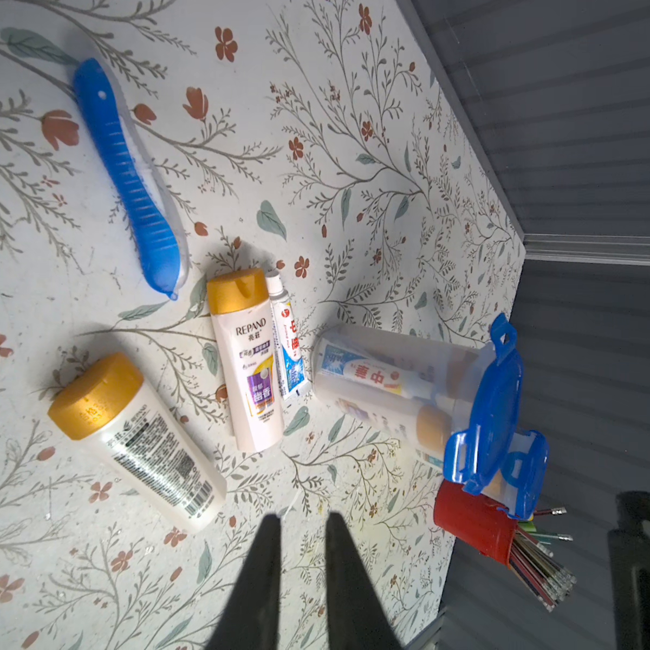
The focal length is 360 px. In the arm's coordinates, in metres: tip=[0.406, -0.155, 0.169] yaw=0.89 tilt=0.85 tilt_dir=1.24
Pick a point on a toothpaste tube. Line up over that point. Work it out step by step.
Toothpaste tube: at (294, 382)
Spot straight below the gripper: (114, 397)
Offset right in the picture ≈ 0.143 m
Offset up in the picture ≈ -0.036 m (measured parallel to the ground, though from here the point appears above the landing spot)
Picture right, in the arm's axes = (cos(yaw), sin(yaw)) = (cos(0.89), sin(0.89)) = (0.629, 0.777)
Picture up, in the arm's axes = (-sin(yaw), cos(yaw)) = (-0.777, 0.629)
Move = offset right × picture right + offset up × picture up = 0.143 × (0.629, 0.777) + (-0.036) × (-0.777, 0.629) = (0.118, 0.088) m
Goal = tip + move = (0.406, -0.155) + (0.118, 0.088) = (0.524, -0.067) m
Length of the move = √(0.118² + 0.088²) = 0.147 m
Already lined up (within 0.02 m)? 0.147 ≥ 0.02, so no
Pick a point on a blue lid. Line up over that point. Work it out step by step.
Blue lid: at (475, 450)
Spot straight below the gripper: (114, 397)
Offset right in the picture ≈ 0.143 m
Offset up in the picture ≈ -0.038 m
Picture right, in the arm's axes = (cos(yaw), sin(yaw)) = (cos(0.89), sin(0.89)) = (0.629, 0.777)
Picture up, in the arm's axes = (-sin(yaw), cos(yaw)) = (-0.777, 0.629)
Move = offset right × picture right + offset up × picture up = 0.143 × (0.629, 0.777) + (-0.038) × (-0.777, 0.629) = (0.119, 0.087) m
Goal = tip + move = (0.406, -0.155) + (0.119, 0.087) = (0.525, -0.068) m
Length of the move = √(0.119² + 0.087²) = 0.147 m
Already lined up (within 0.02 m)? 0.147 ≥ 0.02, so no
